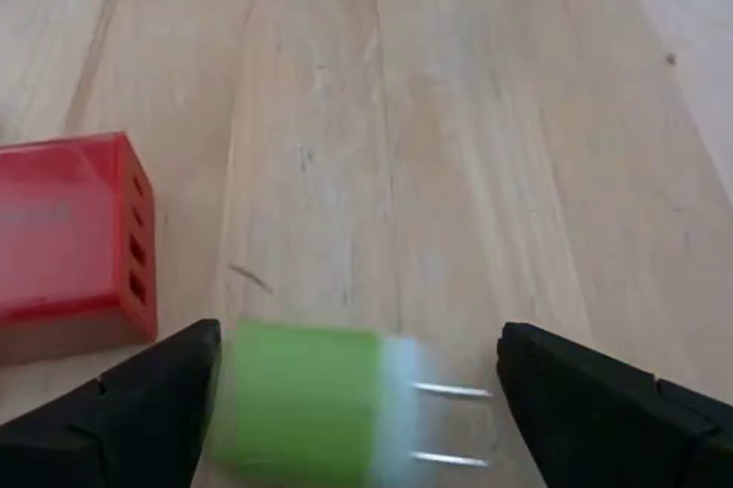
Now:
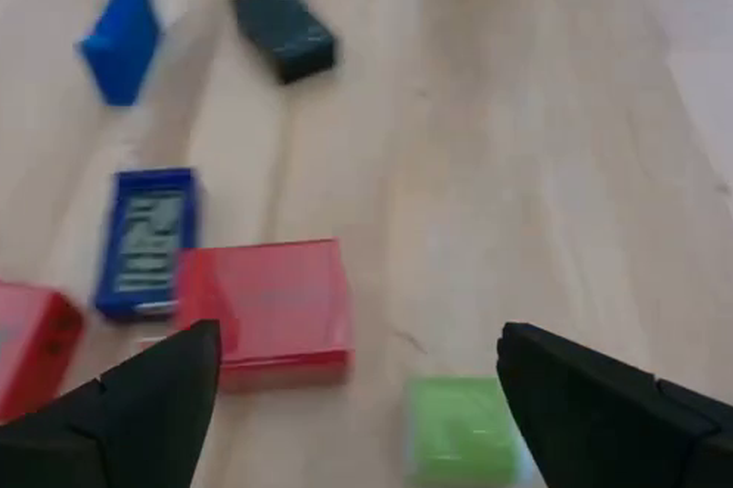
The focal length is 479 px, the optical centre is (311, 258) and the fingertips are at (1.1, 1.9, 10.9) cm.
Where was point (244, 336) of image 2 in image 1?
out of view
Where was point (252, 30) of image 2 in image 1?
out of view
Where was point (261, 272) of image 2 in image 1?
out of view
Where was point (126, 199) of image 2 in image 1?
out of view
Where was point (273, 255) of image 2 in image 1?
[18, 162]
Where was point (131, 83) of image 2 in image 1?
out of view
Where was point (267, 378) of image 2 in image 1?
out of view
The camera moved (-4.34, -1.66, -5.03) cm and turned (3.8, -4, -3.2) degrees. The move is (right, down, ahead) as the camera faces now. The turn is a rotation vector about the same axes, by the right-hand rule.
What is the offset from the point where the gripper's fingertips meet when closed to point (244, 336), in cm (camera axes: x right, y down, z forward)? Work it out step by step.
In image 1: out of view, so can't triangulate
Estimated depth ~ 14.7 cm
Right of the camera = (x - centre x) * depth / focal length = (244 - 311) * 14.7 / 479 = -2.1 cm
Down from the camera = (y - centre y) * depth / focal length = (336 - 258) * 14.7 / 479 = 2.4 cm
From the fingertips = (right, down, depth) - fingertips = (-2.1, 2.4, 14.7) - (1.1, 1.9, 10.9) = (-3.2, 0.5, 3.8) cm
Between the fingers? no
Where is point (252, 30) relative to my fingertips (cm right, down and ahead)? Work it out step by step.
In image 1: out of view, so can't triangulate
Estimated depth ~ 24.3 cm
Right of the camera = (x - centre x) * depth / focal length = (252 - 311) * 24.3 / 479 = -3.0 cm
Down from the camera = (y - centre y) * depth / focal length = (30 - 258) * 24.3 / 479 = -11.6 cm
From the fingertips = (right, down, depth) - fingertips = (-3.0, -11.6, 24.3) - (1.1, 1.9, 10.9) = (-4.1, -13.5, 13.4) cm
Between the fingers? no
